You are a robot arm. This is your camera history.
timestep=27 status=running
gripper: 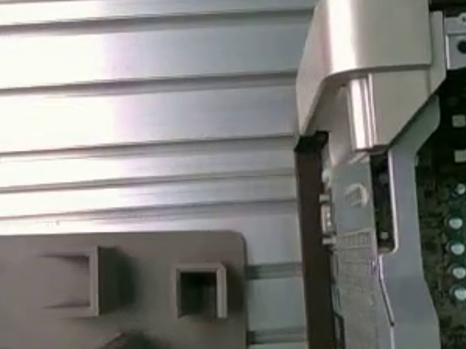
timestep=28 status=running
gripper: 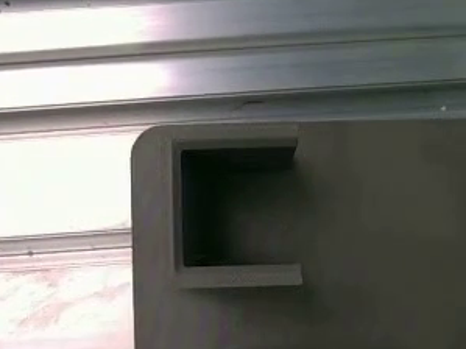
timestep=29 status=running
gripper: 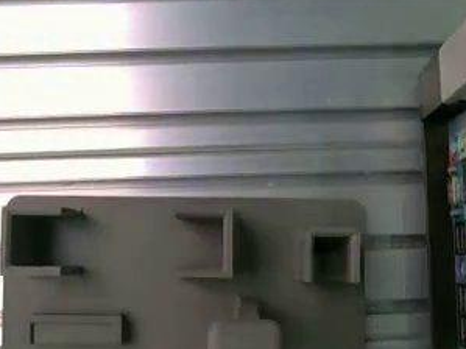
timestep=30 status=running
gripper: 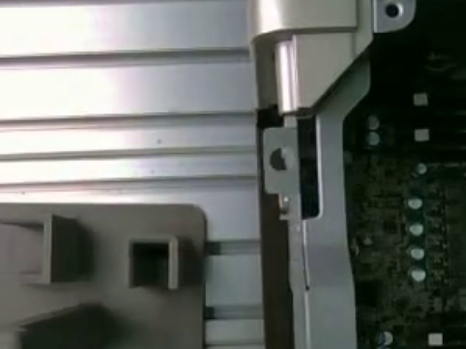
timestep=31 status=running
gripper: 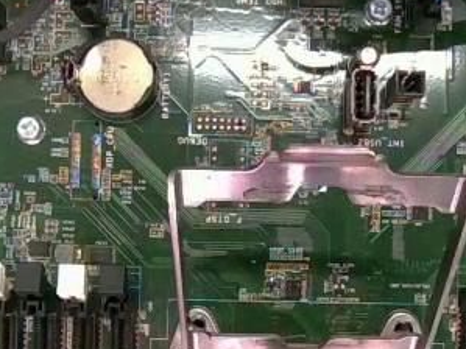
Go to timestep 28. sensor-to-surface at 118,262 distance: 191 mm
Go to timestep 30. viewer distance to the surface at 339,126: 229 mm
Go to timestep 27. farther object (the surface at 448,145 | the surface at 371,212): The surface at 448,145
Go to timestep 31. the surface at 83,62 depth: 170 mm
